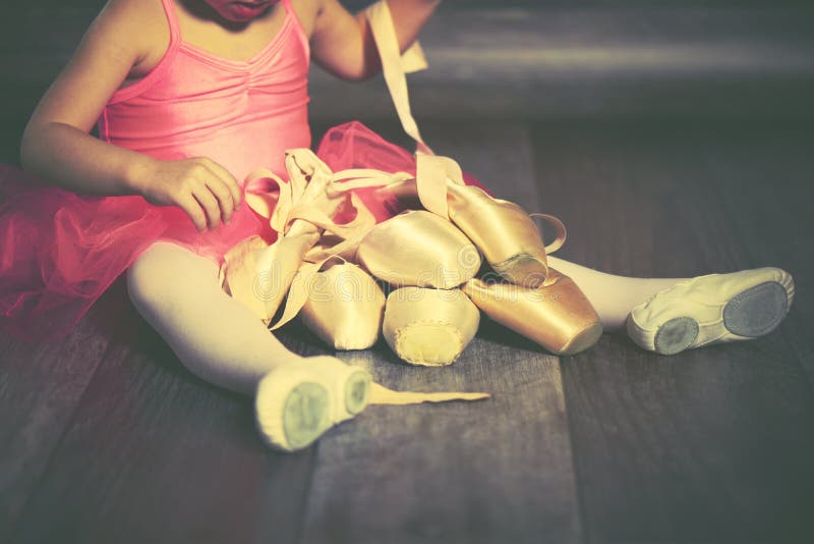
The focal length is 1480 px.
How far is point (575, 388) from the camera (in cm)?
144.0
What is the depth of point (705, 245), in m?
1.760
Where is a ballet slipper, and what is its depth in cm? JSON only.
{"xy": [484, 222], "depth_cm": 145.7}
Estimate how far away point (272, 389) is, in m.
1.299
